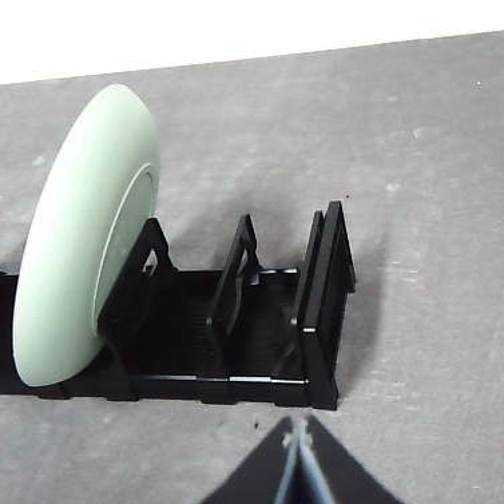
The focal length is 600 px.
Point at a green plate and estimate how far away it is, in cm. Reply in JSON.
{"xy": [86, 230], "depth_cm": 31.1}
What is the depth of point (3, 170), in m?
0.681
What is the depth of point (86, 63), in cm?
81.2
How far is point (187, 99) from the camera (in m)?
0.710
